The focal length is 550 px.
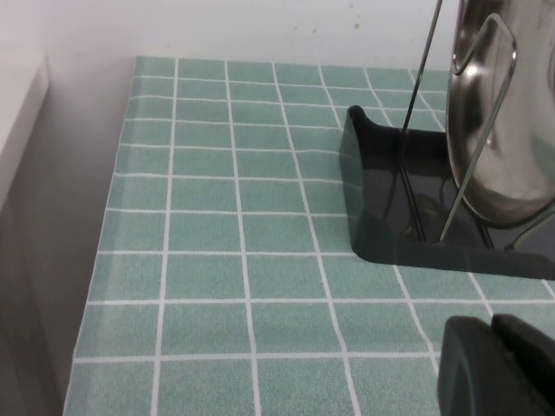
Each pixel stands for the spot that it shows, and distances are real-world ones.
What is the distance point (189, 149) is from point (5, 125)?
156mm

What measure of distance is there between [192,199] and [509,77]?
0.746 ft

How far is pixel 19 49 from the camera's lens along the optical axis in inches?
22.64

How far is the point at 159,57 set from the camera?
1.978 feet

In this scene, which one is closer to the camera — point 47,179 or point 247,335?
point 247,335

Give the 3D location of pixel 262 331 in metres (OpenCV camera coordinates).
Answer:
(-0.009, 0.071, 0.315)

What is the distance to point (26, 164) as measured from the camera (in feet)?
2.157

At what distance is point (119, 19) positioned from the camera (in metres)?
0.570

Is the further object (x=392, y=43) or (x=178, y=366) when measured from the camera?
(x=392, y=43)

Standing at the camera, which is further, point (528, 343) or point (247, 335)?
point (247, 335)

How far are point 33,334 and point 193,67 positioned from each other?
43.5cm

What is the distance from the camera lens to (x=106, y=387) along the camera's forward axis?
0.276 meters

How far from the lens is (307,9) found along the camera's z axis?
589 millimetres

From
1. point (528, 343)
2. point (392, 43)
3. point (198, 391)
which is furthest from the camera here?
point (392, 43)

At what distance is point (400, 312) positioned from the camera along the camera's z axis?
33.8cm

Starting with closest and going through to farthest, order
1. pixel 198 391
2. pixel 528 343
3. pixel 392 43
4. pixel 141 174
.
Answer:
1. pixel 528 343
2. pixel 198 391
3. pixel 141 174
4. pixel 392 43

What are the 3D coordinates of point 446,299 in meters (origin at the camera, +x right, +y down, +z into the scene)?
(0.108, 0.059, 0.352)

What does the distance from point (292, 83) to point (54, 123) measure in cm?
27.7

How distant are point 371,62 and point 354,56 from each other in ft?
0.073

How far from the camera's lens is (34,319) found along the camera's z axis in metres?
0.758

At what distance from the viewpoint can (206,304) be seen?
1.072ft

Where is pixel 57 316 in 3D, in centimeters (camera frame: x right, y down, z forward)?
(-32.8, 16.3, 81.7)

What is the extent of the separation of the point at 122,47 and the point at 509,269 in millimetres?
440
